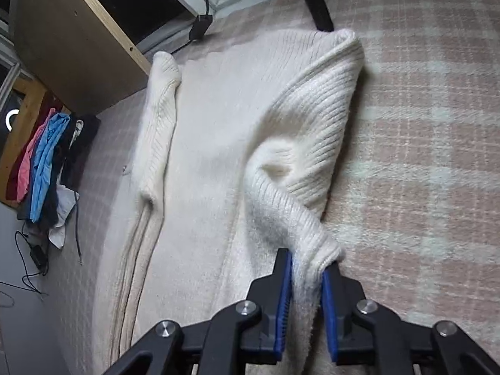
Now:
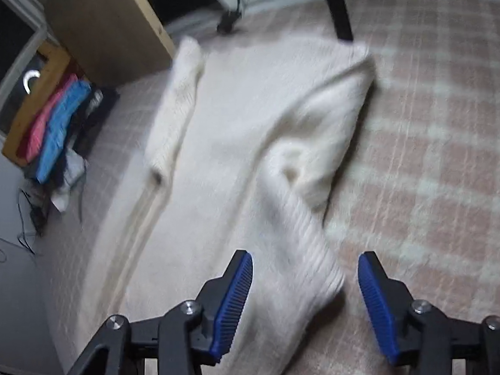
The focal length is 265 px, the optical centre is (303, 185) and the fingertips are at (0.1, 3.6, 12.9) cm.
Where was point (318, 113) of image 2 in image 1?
[304, 105]
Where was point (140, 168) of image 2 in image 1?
[130, 193]
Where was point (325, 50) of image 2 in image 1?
[306, 41]
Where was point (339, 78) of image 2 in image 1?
[324, 67]
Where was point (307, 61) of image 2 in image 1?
[288, 55]
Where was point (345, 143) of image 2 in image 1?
[338, 133]
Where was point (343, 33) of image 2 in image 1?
[322, 22]
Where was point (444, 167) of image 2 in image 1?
[454, 150]
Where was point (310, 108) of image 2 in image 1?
[296, 101]
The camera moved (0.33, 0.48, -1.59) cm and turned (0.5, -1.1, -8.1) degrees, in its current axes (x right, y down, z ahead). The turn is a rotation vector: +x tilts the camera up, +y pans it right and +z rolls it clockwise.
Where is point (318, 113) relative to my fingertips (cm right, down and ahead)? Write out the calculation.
Match in image 1: (304, 105)
Lens distortion: small
Without the rotation = (304, 105) rotated by (-0.5, 1.1, 8.1) degrees = (320, 109)
Parallax in y = 109 − 113 = -4 px, too small to triangulate
Depth ≈ 17.1 cm
Right of the camera ≈ 1.0 cm
Down from the camera ≈ -4.8 cm
From the fingertips = (right, down, depth) − fingertips = (1.0, -4.8, 17.1) − (0.1, 3.6, 12.9) = (0.9, -8.4, 4.2) cm
Between the fingers? no
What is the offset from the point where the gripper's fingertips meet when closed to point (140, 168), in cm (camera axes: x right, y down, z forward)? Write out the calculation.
Match in image 1: (130, 193)
Lens distortion: too large to triangulate
Depth ≈ 24.4 cm
Right of the camera ≈ -17.3 cm
Down from the camera ≈ -1.9 cm
From the fingertips = (right, down, depth) − fingertips = (-17.3, -1.9, 24.4) − (0.1, 3.6, 12.9) = (-17.4, -5.5, 11.5) cm
Between the fingers? no
